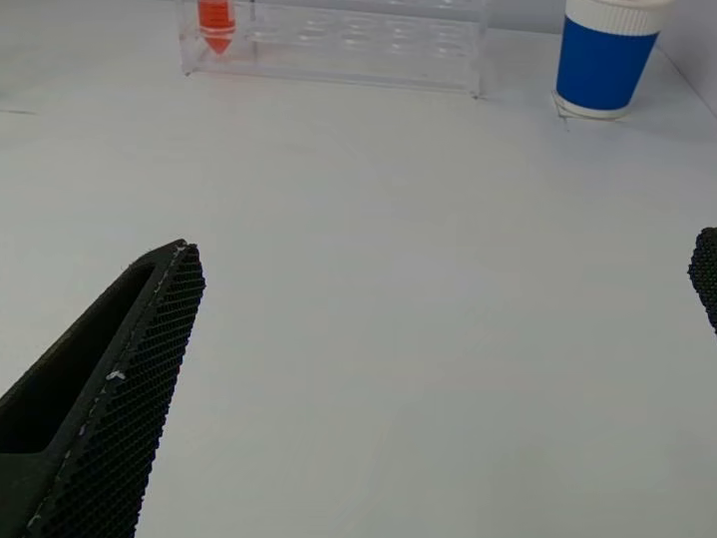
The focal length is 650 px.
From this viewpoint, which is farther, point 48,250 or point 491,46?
point 491,46

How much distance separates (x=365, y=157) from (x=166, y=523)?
0.27m

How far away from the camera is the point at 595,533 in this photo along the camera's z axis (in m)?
0.23

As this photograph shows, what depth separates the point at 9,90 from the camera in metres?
0.49

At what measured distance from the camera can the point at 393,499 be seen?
0.23 m

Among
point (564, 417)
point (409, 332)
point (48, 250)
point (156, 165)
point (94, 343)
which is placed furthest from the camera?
point (156, 165)

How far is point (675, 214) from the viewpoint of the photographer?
396mm

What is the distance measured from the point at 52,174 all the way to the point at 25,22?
0.930ft

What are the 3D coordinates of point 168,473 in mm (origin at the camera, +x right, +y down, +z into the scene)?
(-70, 75, 242)

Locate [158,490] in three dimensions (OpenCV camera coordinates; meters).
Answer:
(-0.072, 0.080, 0.236)

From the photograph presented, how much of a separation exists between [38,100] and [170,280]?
1.418 ft

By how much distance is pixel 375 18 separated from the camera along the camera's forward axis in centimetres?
65.1

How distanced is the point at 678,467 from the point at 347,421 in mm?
134

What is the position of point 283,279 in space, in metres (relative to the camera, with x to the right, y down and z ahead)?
(-0.037, 0.006, 0.331)

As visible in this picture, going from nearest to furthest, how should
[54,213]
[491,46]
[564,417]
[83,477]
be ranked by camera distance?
[83,477]
[564,417]
[54,213]
[491,46]

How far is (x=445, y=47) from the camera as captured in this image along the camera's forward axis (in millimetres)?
585

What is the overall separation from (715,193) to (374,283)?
0.25 m

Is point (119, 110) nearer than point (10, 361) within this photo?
No

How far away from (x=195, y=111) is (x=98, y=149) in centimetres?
7.8

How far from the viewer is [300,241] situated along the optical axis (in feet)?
1.17

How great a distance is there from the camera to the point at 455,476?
24.4cm

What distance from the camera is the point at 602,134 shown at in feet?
1.56

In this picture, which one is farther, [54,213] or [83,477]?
[54,213]
